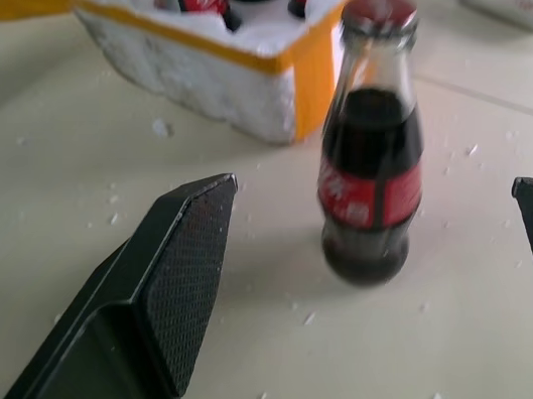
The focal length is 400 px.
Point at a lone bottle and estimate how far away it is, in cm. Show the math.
Position in the image: (373, 143)
Edges: (323, 136), (422, 140)
Span in the image = √((422 − 323)² + (140 − 136)²) = 99 px
Real span ≈ 4.5 cm
Depth = focal length × real span ÷ span in the image = 400 × 4.5 ÷ 99 = 18.2 cm
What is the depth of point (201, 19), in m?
0.278
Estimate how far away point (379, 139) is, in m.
0.166
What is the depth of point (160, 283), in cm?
6.1
